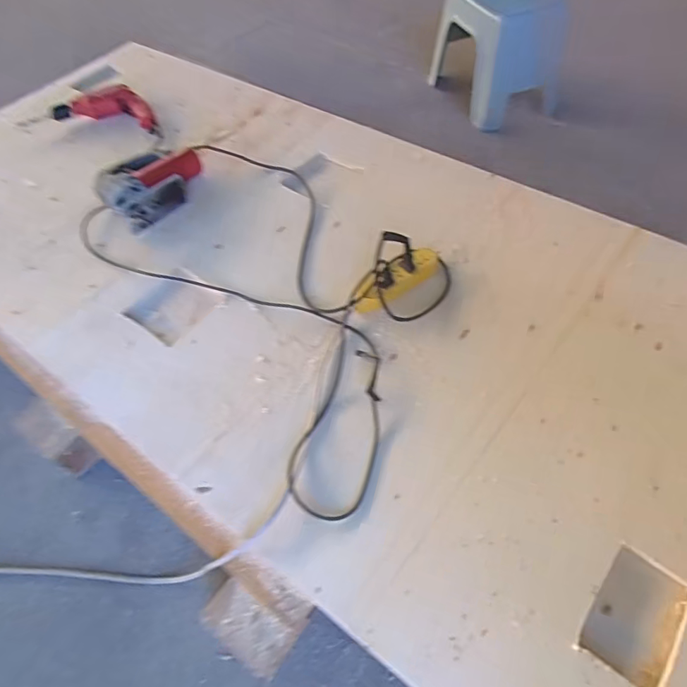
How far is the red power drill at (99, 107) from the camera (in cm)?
134.9
